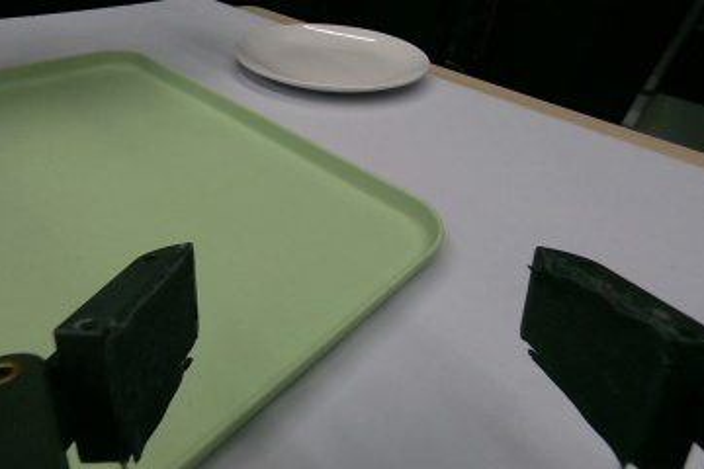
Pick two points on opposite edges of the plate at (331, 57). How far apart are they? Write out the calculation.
Actual size ≈ 19.9 cm
Edge pixels: (237, 50), (428, 66)
Size in pixels = √((428 - 237)² + (66 - 50)²) = 192 px
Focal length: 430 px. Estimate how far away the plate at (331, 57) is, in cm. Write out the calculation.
Distance = focal length × actual size / size in pixels = 430 × 19.9 / 192 = 44.6 cm
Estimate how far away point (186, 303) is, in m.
0.087
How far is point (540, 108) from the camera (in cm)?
45.3
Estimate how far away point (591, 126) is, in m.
0.431
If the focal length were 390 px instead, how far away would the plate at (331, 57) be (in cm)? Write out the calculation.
Distance = focal length × actual size / size in pixels = 390 × 19.9 / 192 = 40.4 cm
